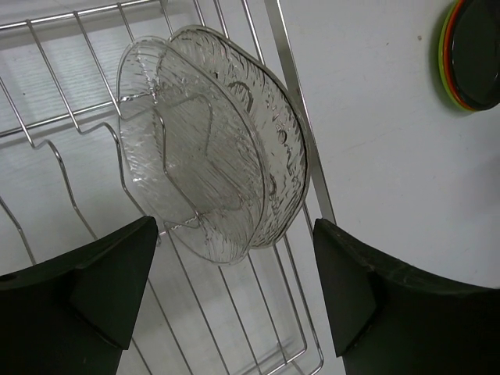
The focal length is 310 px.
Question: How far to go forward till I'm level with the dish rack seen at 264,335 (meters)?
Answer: 0.009 meters

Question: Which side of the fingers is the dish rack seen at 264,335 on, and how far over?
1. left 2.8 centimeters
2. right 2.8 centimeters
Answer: 2. right 2.8 centimeters

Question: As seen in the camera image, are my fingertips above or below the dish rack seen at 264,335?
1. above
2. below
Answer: 1. above

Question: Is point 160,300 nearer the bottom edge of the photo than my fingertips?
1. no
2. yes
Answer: 2. yes

